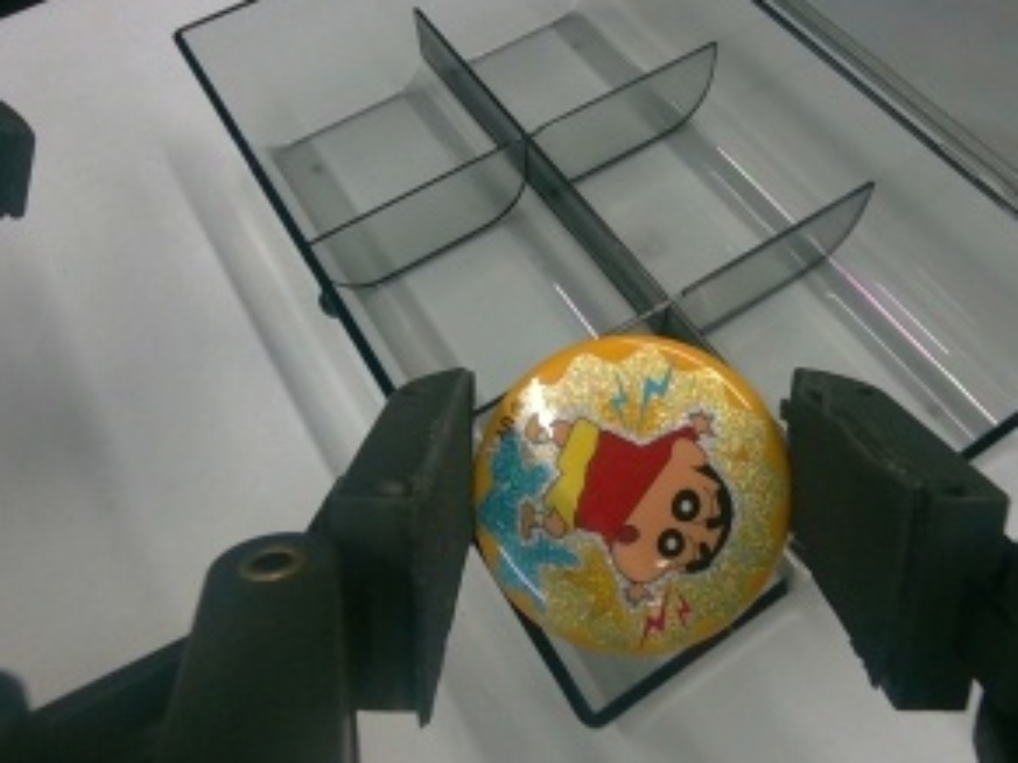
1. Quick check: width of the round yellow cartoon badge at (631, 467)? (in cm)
4 cm
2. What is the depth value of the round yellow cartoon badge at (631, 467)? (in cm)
9 cm
